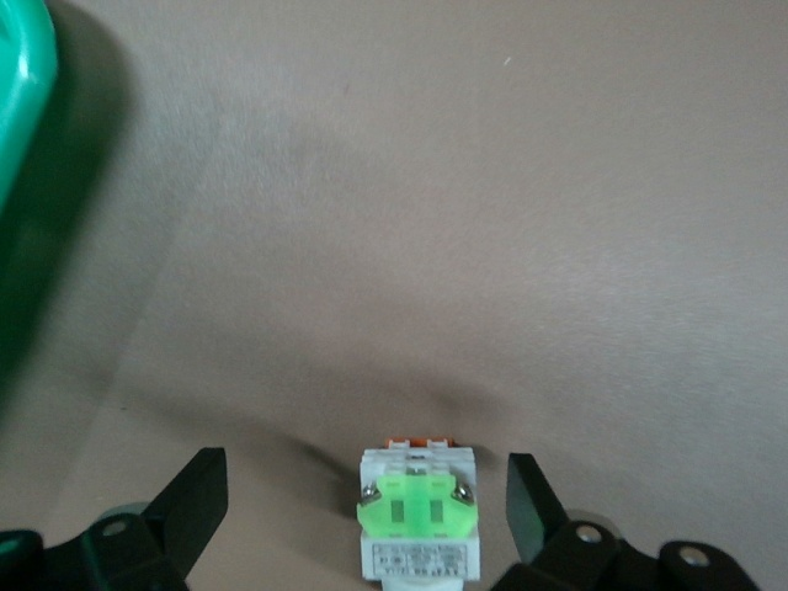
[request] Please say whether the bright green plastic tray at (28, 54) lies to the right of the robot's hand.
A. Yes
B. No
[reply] B
